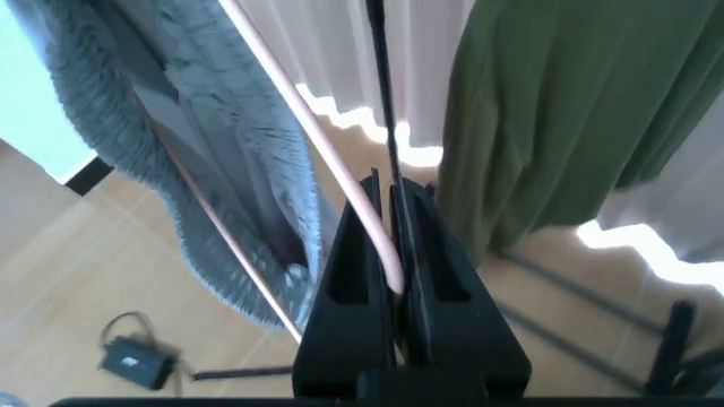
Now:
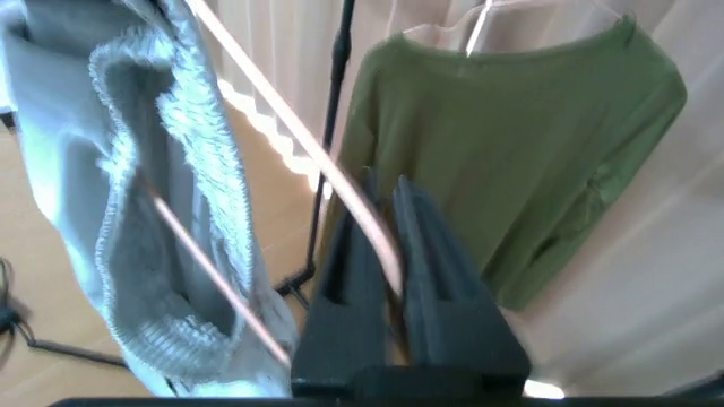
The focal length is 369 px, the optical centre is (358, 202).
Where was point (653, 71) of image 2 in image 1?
out of view
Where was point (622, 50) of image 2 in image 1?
out of view
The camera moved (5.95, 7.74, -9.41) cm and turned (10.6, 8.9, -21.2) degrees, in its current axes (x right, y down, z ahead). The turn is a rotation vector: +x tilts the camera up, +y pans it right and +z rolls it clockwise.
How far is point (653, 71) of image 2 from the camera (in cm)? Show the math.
Same point in image 1: out of view, so can't triangulate
Estimated depth ≈ 42.0 cm
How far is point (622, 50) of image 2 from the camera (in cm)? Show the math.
Same point in image 1: out of view, so can't triangulate
Estimated depth ≈ 41.6 cm
